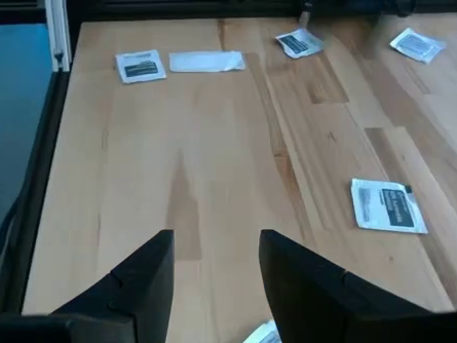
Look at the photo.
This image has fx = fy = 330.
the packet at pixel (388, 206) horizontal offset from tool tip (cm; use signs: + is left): -16.2
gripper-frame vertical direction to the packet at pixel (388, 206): down
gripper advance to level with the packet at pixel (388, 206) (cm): 16.7
